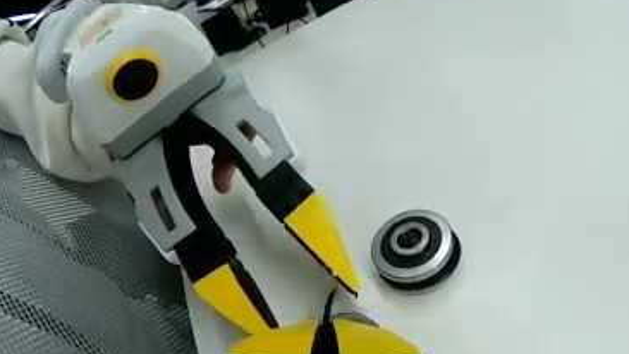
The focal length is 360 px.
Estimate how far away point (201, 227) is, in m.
0.165
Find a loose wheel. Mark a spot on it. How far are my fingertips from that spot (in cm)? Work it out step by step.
Where the fingertips would meet: at (323, 317), depth ≈ 12.5 cm
Loose wheel: at (416, 250), depth ≈ 16.3 cm
Forward = object depth − fingertip depth = 16.3 − 12.5 = 3.8 cm
Right of the fingertips ≈ 4.5 cm
Down from the fingertips ≈ -1.5 cm
Total distance = √(forward² + right² + down²) = √(3.8² + 4.5² + (-1.5)²) = 6.1 cm
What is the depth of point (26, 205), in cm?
21.0
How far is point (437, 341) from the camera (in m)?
0.142
